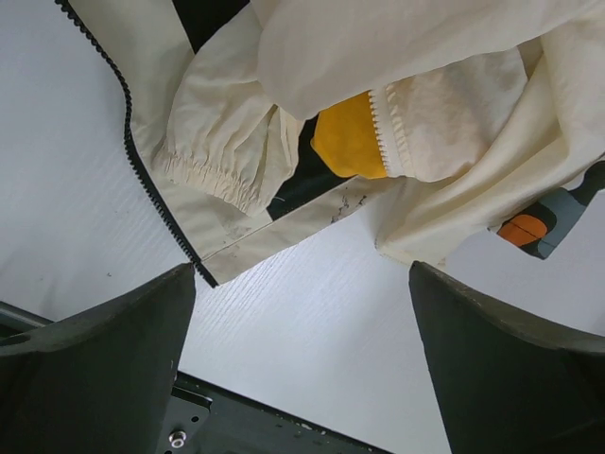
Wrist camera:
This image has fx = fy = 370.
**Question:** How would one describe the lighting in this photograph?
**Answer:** The lighting is soft and rather subdued, with no harsh shadows on the pale surface.

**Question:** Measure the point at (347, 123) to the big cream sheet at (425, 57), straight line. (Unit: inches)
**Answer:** approx. 3.4 inches

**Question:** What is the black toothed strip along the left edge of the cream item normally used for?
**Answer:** Fastening fabric edges together

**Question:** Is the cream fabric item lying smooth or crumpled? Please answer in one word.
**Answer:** Crumpled

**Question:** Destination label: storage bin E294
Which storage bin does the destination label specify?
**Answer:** The destination label specifies storage bin E294.

